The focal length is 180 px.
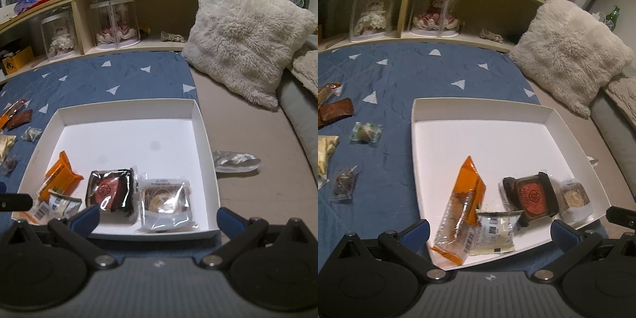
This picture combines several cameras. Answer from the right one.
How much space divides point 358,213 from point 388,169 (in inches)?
3.29

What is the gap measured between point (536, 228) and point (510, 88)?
372 millimetres

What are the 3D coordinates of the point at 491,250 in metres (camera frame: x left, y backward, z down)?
(-0.018, -0.216, 0.119)

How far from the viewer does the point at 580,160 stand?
34.2 cm

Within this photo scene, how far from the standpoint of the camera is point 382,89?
342 mm

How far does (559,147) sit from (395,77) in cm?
41.9

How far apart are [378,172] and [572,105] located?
1.920ft

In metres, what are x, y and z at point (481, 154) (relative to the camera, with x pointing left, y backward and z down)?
(-0.008, -0.320, -0.007)

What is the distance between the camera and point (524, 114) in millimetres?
399

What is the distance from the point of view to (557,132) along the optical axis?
40.0 centimetres

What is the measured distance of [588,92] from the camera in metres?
0.504

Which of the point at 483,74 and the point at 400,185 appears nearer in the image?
the point at 400,185

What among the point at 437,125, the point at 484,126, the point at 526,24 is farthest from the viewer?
the point at 526,24

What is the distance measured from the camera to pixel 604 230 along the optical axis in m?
0.287

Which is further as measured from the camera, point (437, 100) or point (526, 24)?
point (526, 24)

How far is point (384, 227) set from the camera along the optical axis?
8.13 inches

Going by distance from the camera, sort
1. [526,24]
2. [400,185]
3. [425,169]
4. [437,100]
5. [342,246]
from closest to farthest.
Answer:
1. [342,246]
2. [400,185]
3. [425,169]
4. [437,100]
5. [526,24]

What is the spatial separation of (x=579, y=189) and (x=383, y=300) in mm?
329

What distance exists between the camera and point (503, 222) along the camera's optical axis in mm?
214

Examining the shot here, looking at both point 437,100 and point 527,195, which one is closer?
point 527,195

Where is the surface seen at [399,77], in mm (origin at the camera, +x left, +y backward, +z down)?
(186, -379, -199)

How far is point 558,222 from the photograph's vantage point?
0.122m

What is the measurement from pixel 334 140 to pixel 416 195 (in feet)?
0.588
